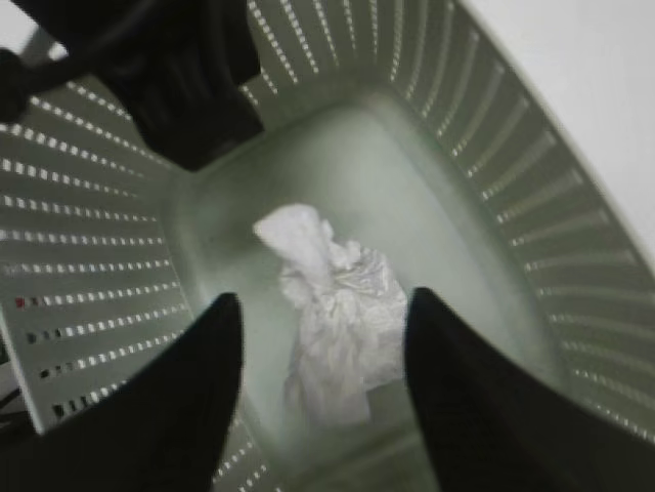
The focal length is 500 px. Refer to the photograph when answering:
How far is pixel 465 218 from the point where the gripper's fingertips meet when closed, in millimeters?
152

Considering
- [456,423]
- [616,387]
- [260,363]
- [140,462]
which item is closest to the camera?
[140,462]

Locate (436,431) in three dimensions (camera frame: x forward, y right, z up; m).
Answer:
(0.101, 0.021, -0.040)

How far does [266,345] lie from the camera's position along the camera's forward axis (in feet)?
0.886

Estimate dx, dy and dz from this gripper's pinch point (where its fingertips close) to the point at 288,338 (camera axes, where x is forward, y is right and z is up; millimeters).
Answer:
(146, -21, -34)

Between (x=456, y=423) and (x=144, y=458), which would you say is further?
(x=456, y=423)

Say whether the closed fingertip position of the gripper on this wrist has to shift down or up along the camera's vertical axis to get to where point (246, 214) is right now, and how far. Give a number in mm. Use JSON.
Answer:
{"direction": "up", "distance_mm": 33}

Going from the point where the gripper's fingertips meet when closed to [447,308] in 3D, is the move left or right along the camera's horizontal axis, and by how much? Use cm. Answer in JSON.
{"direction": "right", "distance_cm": 2.7}

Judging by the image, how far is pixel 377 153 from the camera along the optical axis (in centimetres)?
27.0

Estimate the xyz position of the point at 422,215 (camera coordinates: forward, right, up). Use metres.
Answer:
(0.259, 0.048, 0.006)

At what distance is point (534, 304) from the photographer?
0.770ft

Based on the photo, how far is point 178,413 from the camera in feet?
0.245

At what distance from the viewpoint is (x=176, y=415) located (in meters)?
0.074

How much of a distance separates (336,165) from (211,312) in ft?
0.585

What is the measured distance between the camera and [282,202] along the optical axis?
0.279 meters

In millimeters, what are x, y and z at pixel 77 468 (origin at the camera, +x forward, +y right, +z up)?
(58, -29, -28)

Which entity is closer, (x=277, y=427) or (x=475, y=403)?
(x=475, y=403)

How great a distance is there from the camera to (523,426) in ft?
0.224

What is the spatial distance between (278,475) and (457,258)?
0.142 m

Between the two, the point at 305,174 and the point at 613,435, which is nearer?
the point at 613,435

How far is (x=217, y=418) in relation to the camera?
10.1 cm

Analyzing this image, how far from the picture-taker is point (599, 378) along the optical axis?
222 millimetres

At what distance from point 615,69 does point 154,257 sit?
0.253m

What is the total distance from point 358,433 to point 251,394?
0.061 metres

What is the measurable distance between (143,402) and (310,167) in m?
0.212

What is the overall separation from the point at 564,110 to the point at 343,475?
0.676 feet

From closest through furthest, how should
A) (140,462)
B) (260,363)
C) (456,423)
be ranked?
1. (140,462)
2. (456,423)
3. (260,363)
